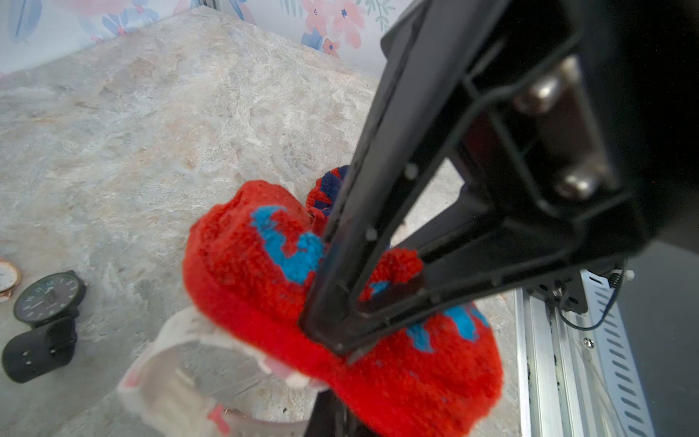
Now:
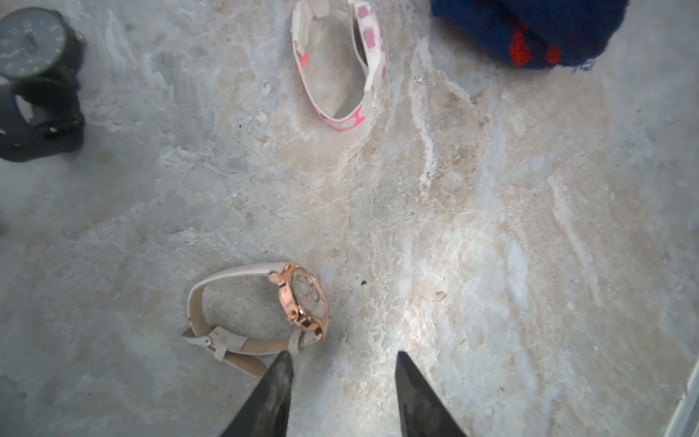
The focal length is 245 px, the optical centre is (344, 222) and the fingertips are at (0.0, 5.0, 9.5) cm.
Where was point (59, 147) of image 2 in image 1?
[57, 363]
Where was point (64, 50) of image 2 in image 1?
[76, 295]
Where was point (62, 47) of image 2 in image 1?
[74, 293]
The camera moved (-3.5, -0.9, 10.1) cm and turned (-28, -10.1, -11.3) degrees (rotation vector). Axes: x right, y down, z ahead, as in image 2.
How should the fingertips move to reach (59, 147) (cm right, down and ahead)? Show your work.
In image 1: (57, 363)
Lens distortion: small
Without the rotation = (57, 363) rotated by (28, 10.1, 11.3) degrees = (153, 181)
Disparity in x = 153 - 59 = 94 px
Pixels from centre = 153 - 344 = -191 px
Depth = (focal length * move right - pixels from centre * move ahead) / disparity = (245 * (-3.5) - (-191) * 10.1) / 94 = (-857.5 - (-1929.1)) / 94 = 1071.6 / 94 = 11.4 cm
Right of the camera ~ -13.3 cm
Down from the camera ~ -3.3 cm
Offset = (right, down, depth) - fingertips = (-13.3, -3.3, 11.4) - (0.0, 5.0, 9.5) = (-13.3, -8.3, 1.9) cm
Between the fingers? no
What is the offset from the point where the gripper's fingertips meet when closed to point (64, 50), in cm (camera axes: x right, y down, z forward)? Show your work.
In image 1: (76, 295)
Lens distortion: small
Without the rotation = (76, 295) rotated by (28, 10.1, 11.3) degrees = (154, 128)
Disparity in x = 154 - 64 = 90 px
Pixels from centre = 154 - 344 = -190 px
Depth = (focal length * move right - pixels from centre * move ahead) / disparity = (245 * (-3.5) - (-190) * 10.1) / 90 = (-857.5 - (-1919)) / 90 = 1061.5 / 90 = 11.8 cm
Right of the camera ~ -13.5 cm
Down from the camera ~ -7.8 cm
Offset = (right, down, depth) - fingertips = (-13.5, -7.8, 11.8) - (0.0, 5.0, 9.5) = (-13.5, -12.8, 2.3) cm
Between the fingers? no
